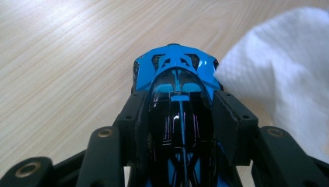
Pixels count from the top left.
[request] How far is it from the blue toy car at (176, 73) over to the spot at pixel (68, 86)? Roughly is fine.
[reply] ~99mm
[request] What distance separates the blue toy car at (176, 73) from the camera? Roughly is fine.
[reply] ~116mm
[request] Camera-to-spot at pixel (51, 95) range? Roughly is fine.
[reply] ~145mm
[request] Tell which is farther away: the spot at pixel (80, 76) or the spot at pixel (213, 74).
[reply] the spot at pixel (80, 76)
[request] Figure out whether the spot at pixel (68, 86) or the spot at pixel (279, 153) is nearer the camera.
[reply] the spot at pixel (279, 153)
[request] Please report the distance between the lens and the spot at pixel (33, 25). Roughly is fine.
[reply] ~180mm
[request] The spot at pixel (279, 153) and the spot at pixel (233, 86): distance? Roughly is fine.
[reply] ~62mm
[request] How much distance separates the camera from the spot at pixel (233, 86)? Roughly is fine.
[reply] ~110mm
